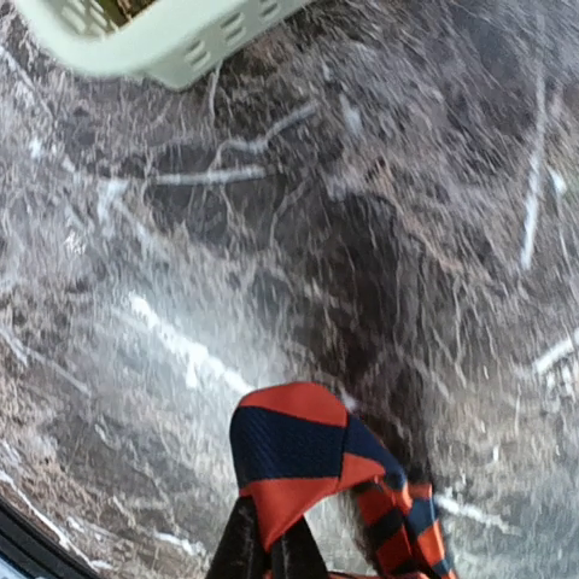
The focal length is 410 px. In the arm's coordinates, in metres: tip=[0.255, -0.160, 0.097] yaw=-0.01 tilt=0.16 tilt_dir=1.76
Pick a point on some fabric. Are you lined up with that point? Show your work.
Fabric: at (304, 451)
Going straight down, the gripper lands at: (271, 363)
Gap right in the image ≈ 0.009 m
Gap up in the image ≈ 0.015 m (as if seen from straight overhead; perspective puts the point's pixel below the landing spot)
Image right, in the arm's axes = (cos(yaw), sin(yaw)) = (cos(-0.01), sin(-0.01)) = (1.000, -0.010)
Image up, in the arm's axes = (-sin(yaw), cos(yaw)) = (0.010, 1.000)
Move = gap right × image right + gap up × image up = 0.009 × (1.000, -0.010) + 0.015 × (0.010, 1.000) = (0.009, 0.015) m
New position = tip + move = (0.255, -0.160) + (0.009, 0.015) = (0.264, -0.145) m
Length of the move = √(0.009² + 0.015²) = 0.017 m
Lined up (within 0.02 m)? 0.017 < 0.02, so yes
